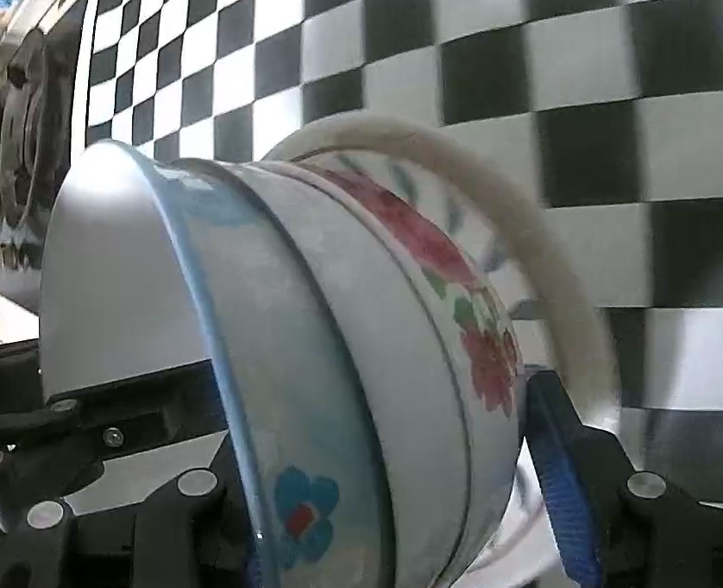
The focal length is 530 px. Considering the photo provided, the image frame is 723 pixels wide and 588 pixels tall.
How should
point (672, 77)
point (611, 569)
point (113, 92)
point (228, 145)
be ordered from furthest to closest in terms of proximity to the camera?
1. point (113, 92)
2. point (228, 145)
3. point (672, 77)
4. point (611, 569)

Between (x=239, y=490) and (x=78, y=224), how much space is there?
8.1 cm

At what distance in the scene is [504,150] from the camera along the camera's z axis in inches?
8.35

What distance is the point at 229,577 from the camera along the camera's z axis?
7.0cm

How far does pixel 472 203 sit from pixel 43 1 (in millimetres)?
796

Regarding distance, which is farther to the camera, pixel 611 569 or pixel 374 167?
pixel 374 167

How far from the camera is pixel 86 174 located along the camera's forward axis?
11.0 cm

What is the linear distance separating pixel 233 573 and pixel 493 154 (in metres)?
0.19

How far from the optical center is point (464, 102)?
22.1cm

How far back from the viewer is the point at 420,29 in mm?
230

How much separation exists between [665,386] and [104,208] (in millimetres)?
197

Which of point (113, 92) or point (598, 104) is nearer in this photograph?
point (598, 104)

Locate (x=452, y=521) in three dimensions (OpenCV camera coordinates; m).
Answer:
(0.015, 0.041, 0.088)

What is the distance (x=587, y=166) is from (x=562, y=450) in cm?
13.9

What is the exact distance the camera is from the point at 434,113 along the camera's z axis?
0.23 meters

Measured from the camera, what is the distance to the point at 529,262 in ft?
0.52

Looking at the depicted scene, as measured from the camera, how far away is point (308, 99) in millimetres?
282

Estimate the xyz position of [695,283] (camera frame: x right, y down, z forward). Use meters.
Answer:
(0.122, -0.002, 0.168)

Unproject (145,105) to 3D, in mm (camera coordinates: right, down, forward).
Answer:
(-187, -154, 407)

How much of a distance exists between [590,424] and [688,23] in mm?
151

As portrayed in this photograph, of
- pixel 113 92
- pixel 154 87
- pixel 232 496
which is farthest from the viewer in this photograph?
pixel 113 92

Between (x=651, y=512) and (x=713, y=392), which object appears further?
(x=713, y=392)

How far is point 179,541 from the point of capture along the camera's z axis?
70mm
